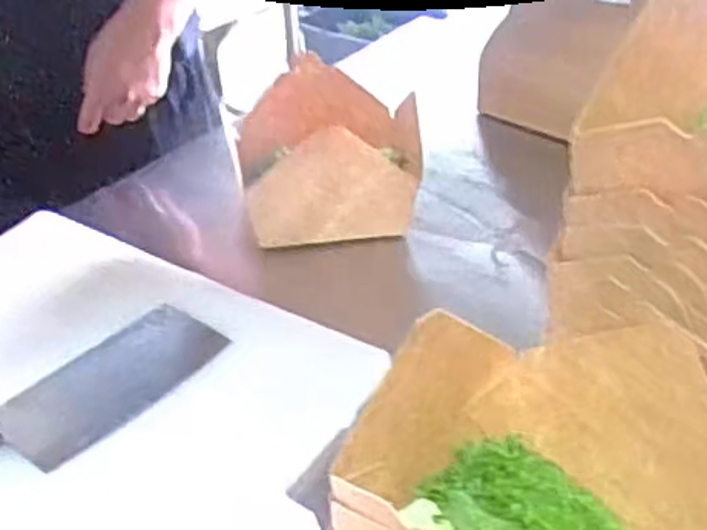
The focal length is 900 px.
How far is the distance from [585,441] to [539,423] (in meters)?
0.031

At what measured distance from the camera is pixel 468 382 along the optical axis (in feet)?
1.667

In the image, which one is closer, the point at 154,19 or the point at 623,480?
the point at 623,480

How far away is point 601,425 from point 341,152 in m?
0.430

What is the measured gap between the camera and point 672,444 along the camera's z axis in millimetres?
457

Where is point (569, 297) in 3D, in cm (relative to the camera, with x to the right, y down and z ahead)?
(11.8, 1.8, 49.3)

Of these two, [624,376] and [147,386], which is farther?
[147,386]

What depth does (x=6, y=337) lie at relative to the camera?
0.878 m

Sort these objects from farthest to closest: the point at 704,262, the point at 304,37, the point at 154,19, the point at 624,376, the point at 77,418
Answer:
the point at 304,37, the point at 154,19, the point at 77,418, the point at 624,376, the point at 704,262

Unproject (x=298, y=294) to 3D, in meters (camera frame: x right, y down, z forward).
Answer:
(-0.061, 0.033, 0.998)

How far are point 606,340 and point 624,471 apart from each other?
0.251 ft

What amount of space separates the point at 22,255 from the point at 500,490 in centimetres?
61.8

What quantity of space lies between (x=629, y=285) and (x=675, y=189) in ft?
0.247

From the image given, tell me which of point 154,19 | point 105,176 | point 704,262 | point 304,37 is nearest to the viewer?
point 704,262

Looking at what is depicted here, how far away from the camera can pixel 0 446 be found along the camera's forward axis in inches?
27.07

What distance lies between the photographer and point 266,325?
83.3cm

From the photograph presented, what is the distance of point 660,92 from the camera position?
0.479 m

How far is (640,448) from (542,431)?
6.3 centimetres

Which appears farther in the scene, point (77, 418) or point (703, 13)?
point (77, 418)

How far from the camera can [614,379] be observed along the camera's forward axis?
0.474 metres

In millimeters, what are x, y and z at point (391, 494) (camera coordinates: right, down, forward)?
(21, 125, 491)

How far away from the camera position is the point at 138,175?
113.5 centimetres

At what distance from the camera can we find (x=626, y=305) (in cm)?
45.2
